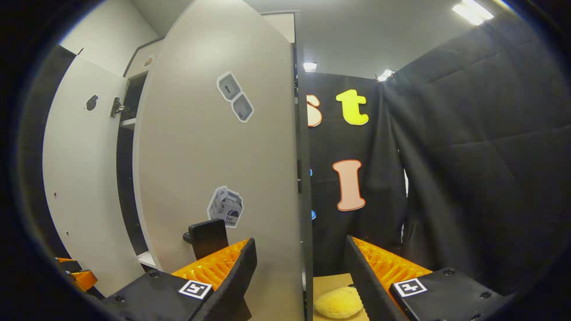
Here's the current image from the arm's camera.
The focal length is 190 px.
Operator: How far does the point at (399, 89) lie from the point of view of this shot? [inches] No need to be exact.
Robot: Close to 36 inches.
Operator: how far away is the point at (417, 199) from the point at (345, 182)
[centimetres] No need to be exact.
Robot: About 41 centimetres, straight-line.
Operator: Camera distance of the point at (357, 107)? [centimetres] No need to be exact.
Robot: Close to 106 centimetres.
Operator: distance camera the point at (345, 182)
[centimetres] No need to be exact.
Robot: I'd say 93 centimetres.
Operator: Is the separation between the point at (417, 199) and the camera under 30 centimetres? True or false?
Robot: false
